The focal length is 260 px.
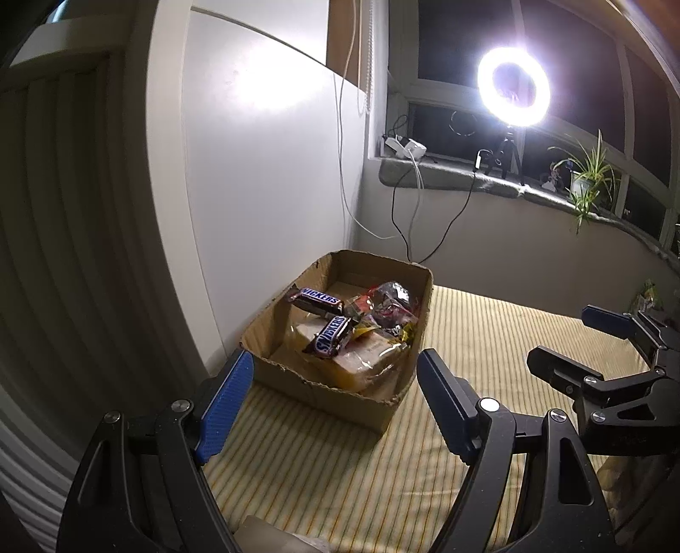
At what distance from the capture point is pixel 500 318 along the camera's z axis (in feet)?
1.24

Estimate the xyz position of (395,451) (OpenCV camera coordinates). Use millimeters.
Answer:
(56, 158, 203)

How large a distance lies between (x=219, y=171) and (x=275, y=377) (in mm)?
202

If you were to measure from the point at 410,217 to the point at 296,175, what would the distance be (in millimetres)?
455

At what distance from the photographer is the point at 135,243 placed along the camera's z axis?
0.540 ft

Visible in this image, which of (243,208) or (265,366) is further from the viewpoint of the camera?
(243,208)

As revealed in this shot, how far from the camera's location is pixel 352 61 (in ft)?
1.74

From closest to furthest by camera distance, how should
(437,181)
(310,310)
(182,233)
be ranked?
(182,233)
(310,310)
(437,181)

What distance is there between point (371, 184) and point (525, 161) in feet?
3.48

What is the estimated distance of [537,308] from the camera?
2.260 ft

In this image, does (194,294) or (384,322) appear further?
(384,322)

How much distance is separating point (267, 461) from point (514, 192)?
799mm

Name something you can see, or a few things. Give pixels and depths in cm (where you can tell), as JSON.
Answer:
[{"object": "white cabinet panel", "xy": [264, 179], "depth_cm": 28.7}, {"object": "white power adapter", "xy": [410, 149], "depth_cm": 67.1}, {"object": "potted spider plant", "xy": [589, 179]}, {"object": "cardboard box", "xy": [385, 406], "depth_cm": 18.5}, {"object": "wrapped pale block", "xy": [366, 362], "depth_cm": 25.1}, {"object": "glaring ring light", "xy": [513, 87]}]

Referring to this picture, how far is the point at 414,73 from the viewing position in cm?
104.8

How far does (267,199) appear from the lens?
0.31m

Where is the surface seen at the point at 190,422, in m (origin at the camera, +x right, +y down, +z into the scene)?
(-0.047, 0.045, 0.066)

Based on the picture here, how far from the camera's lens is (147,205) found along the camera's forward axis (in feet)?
0.48

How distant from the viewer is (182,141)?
0.16 metres
